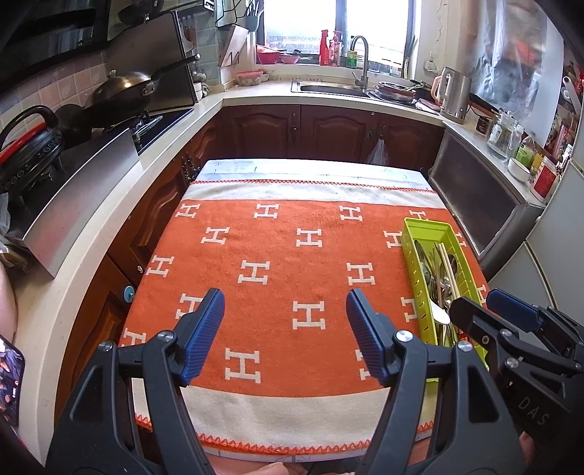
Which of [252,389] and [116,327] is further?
[116,327]

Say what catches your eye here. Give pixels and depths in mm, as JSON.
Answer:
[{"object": "cloth", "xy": [292, 256], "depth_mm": 378}]

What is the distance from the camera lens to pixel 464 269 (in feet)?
1.004

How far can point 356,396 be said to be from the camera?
21.5 cm

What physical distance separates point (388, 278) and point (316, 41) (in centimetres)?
153.0

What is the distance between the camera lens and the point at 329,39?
40.75 inches

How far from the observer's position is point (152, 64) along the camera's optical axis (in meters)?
0.589

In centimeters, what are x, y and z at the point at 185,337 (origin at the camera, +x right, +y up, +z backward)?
(-4.0, -4.3, -7.6)

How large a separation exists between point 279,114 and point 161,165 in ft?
2.047

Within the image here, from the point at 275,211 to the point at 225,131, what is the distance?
2.319ft

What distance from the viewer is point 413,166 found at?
3.429ft

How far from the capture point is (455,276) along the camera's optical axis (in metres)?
0.319

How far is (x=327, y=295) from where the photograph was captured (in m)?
0.326

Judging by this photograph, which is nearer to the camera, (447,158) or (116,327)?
(116,327)

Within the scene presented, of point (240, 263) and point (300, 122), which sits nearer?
point (240, 263)

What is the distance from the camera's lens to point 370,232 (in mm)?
418

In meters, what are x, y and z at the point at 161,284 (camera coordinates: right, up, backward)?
(-0.209, -0.092, -0.328)

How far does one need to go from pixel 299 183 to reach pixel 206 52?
91.5cm
